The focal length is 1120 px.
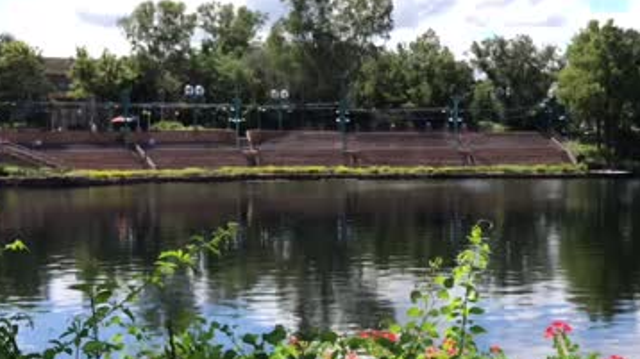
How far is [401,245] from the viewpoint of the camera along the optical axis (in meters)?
33.9

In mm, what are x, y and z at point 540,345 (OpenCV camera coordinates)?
(3596, 2711, 17986)

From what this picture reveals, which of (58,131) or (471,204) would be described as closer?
(471,204)

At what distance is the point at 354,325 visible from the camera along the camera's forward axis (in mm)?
20457

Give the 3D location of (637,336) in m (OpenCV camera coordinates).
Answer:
(5.41, 2.69, 18.73)

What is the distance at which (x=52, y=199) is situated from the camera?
53985 millimetres

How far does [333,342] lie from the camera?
174 inches

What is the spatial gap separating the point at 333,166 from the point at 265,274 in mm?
48303

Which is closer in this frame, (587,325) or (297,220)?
(587,325)

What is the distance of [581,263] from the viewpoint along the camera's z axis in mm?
29304

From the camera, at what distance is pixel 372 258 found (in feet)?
101

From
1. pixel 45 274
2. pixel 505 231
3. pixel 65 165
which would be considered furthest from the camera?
pixel 65 165

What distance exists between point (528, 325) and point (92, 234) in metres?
21.0

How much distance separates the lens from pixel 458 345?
5.56 metres

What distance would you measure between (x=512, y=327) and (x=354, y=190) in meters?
40.4

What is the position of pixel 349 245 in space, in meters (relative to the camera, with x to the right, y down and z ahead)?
(0.90, 2.00, 33.80)

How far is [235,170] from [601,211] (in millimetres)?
29857

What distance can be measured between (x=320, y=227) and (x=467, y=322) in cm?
3375

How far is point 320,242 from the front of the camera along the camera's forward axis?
34.8m

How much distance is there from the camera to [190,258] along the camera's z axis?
532cm

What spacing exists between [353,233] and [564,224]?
8.66 metres

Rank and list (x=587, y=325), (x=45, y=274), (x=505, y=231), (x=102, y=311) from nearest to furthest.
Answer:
(x=102, y=311)
(x=587, y=325)
(x=45, y=274)
(x=505, y=231)
